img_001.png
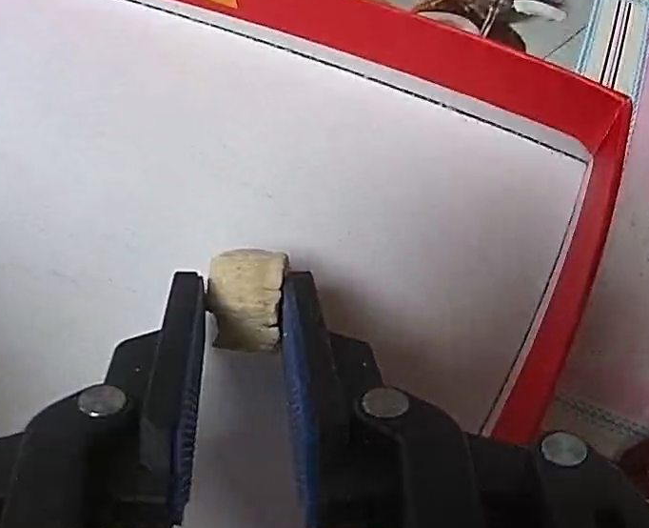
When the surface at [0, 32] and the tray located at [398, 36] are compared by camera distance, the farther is the surface at [0, 32].
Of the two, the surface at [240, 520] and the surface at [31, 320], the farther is the surface at [31, 320].
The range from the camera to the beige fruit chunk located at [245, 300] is 12.5cm.
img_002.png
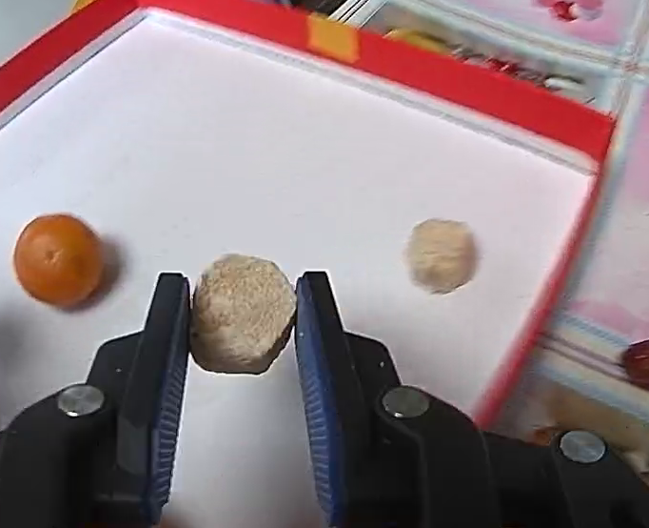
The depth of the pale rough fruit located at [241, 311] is 12.2cm.
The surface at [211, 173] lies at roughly 22.6cm from the camera.
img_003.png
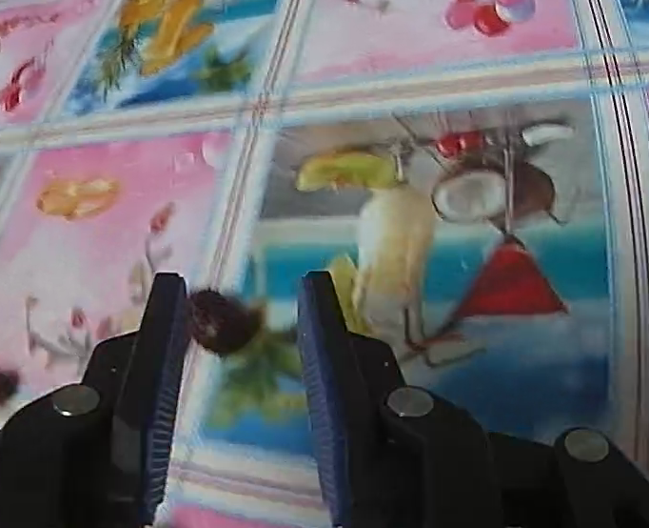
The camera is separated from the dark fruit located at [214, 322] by 18.6cm.
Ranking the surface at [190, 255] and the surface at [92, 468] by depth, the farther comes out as the surface at [190, 255].
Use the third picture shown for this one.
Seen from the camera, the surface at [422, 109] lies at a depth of 21.5cm.
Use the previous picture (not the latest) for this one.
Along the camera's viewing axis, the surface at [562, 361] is 17.2cm out.
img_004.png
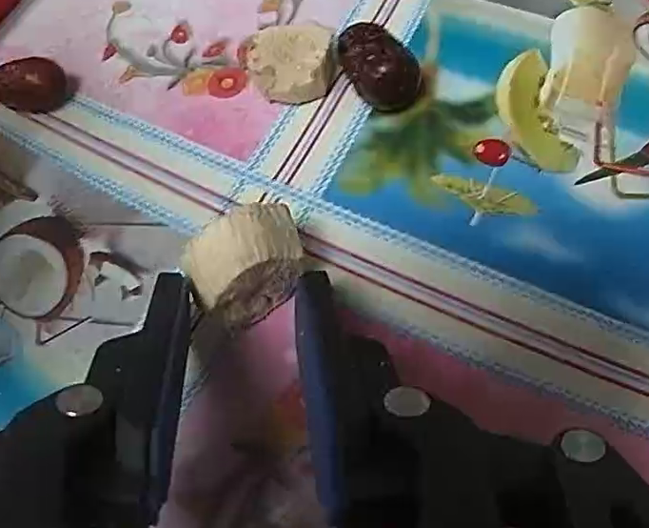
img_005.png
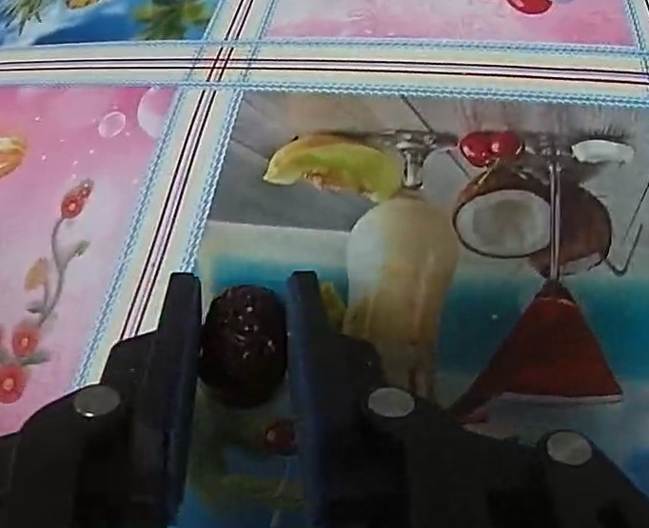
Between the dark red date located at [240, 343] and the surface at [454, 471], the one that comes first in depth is the surface at [454, 471].
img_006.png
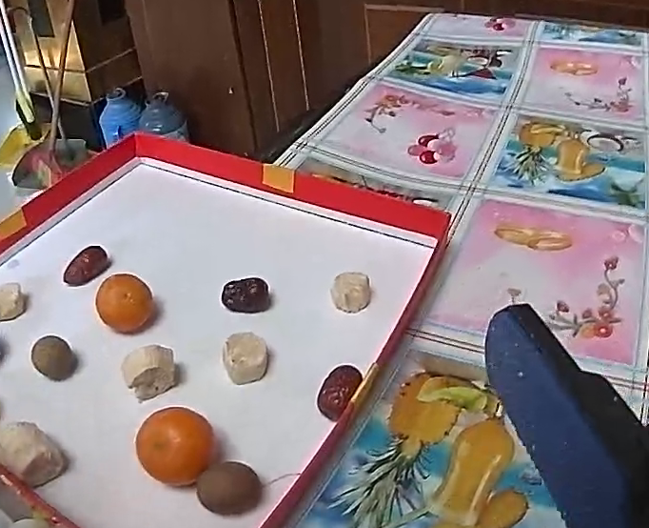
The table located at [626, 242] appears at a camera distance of 36.2cm.
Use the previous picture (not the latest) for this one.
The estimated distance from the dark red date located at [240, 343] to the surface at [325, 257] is 3.5cm.
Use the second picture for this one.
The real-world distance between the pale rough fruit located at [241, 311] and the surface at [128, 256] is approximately 10.1cm.
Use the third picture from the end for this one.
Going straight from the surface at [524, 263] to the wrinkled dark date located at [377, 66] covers 6.1cm.
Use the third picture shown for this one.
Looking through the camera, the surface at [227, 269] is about 21.1cm away.
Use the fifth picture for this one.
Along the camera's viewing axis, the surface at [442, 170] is 15.2cm out.
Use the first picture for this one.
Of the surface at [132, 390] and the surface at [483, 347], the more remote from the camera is the surface at [483, 347].
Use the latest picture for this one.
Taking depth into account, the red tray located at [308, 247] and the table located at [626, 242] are 21.7cm apart.
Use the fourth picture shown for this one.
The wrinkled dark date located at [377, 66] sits 14.1cm from the camera.
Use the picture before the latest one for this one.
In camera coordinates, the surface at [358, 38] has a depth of 17.6cm.
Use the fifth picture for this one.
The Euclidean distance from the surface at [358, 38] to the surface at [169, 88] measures 6.4cm.
